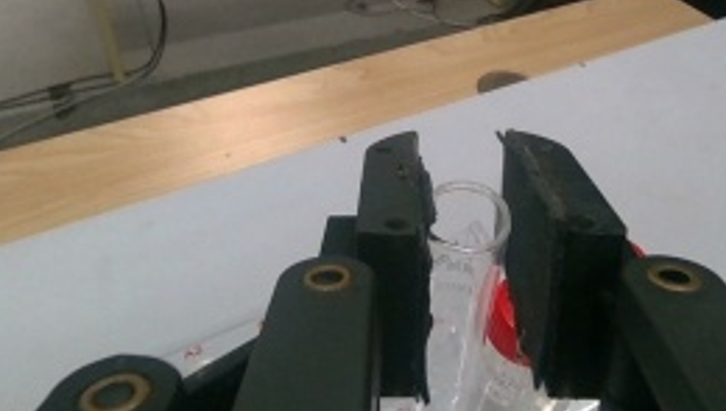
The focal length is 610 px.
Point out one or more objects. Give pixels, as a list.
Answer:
- clear uncapped tube (459, 261)

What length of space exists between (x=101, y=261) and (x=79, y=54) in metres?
1.55

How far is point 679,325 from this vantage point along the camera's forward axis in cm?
6.2

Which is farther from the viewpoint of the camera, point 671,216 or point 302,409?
point 671,216

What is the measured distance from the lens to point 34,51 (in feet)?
5.46

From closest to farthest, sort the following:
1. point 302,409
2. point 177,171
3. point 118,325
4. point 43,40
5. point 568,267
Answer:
point 302,409, point 568,267, point 118,325, point 177,171, point 43,40

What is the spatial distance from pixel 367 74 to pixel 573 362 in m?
0.40

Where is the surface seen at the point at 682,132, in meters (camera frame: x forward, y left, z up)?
(0.389, -0.213, 0.048)

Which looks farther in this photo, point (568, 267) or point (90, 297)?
point (90, 297)

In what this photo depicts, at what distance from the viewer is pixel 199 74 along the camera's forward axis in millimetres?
1610

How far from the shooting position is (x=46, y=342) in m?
0.28

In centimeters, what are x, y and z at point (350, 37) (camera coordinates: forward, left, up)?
(176.2, 3.5, 49.2)

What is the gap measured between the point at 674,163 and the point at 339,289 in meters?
0.36

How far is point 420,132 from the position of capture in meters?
0.38

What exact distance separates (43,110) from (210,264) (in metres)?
1.39

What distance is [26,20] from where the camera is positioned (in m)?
1.77

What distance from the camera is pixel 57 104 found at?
4.915ft

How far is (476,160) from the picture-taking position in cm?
36.5
